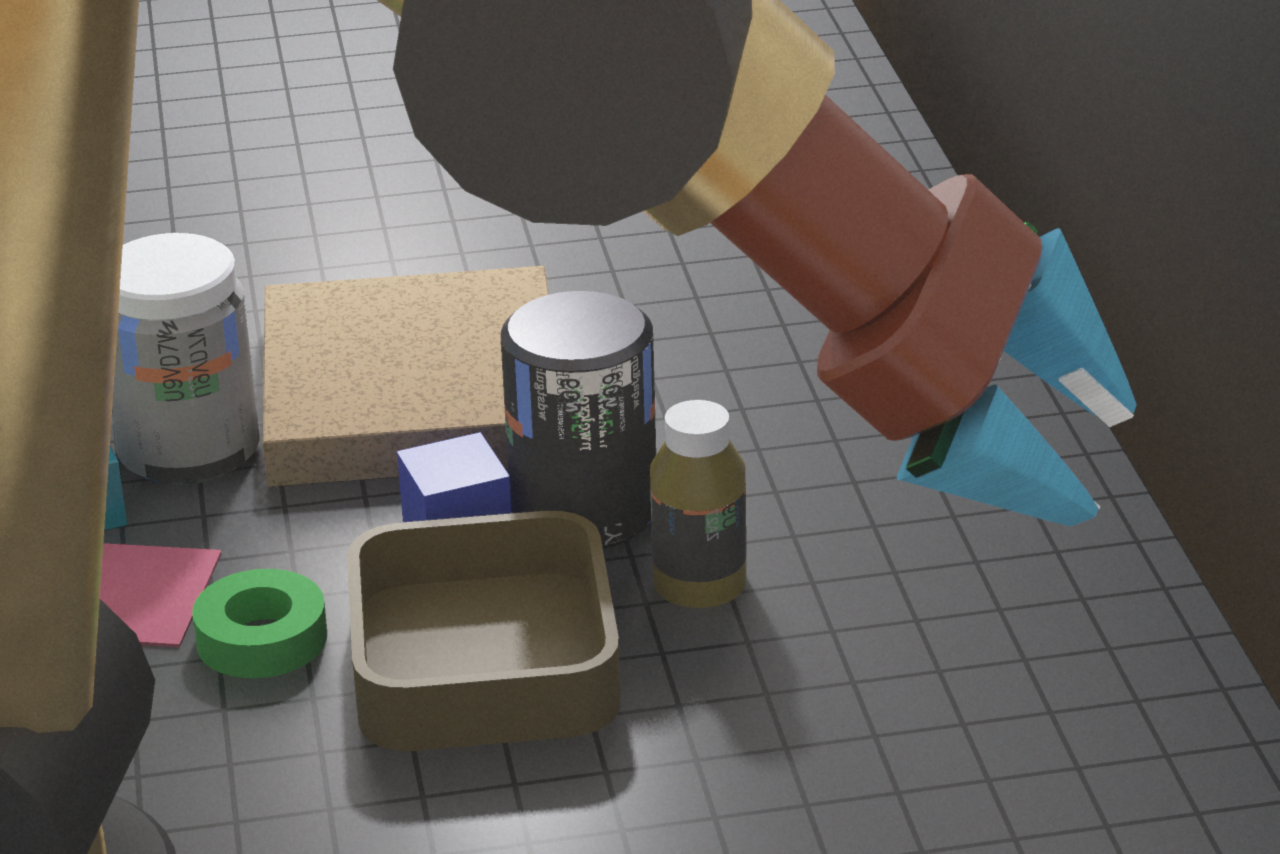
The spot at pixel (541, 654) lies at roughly 4.6 feet from the camera.
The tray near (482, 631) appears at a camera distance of 4.6 feet.
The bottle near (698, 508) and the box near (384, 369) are 0.8 feet apart.
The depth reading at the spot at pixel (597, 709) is 4.4 feet.
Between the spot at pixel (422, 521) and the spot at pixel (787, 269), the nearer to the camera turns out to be the spot at pixel (787, 269).
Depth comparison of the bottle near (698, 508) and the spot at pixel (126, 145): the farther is the bottle near (698, 508).
